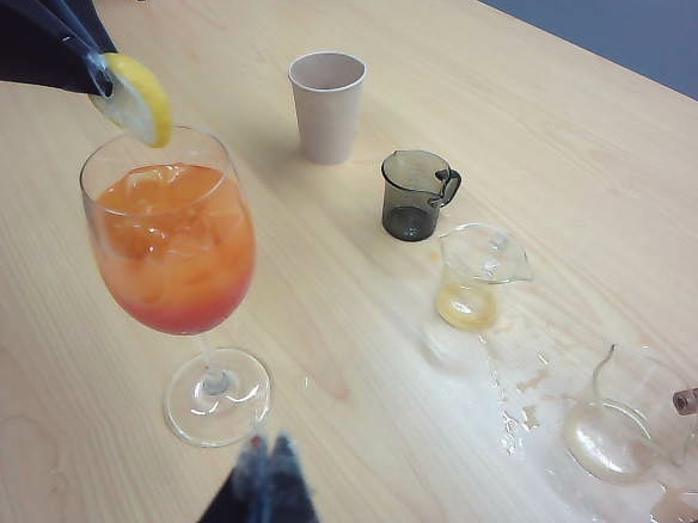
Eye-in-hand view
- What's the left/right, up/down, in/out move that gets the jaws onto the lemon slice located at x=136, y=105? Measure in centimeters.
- left 7.4 centimeters, then up 0.7 centimeters, then forward 16.4 centimeters
